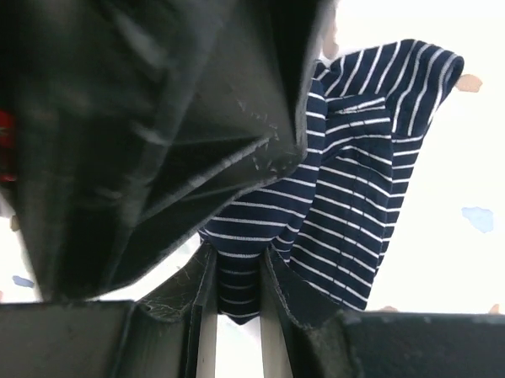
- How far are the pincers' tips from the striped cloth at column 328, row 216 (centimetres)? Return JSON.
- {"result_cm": 4.1}
